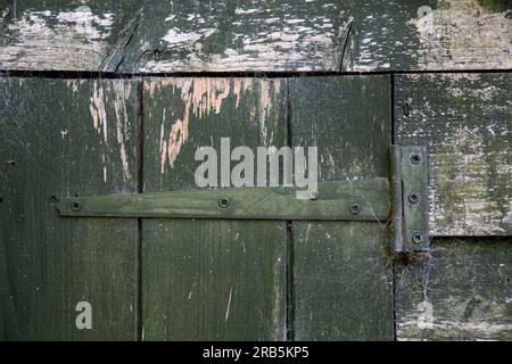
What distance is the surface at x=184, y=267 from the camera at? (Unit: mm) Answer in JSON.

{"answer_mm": 918}

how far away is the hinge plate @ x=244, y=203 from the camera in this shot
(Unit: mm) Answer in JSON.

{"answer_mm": 914}

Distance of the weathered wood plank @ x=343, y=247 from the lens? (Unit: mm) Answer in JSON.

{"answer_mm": 916}

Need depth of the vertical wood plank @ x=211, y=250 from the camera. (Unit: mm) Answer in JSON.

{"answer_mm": 917}

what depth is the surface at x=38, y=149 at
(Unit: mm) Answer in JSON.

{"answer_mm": 923}

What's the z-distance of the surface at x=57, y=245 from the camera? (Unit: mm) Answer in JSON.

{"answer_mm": 919}

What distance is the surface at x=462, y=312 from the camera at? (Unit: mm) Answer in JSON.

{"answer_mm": 912}

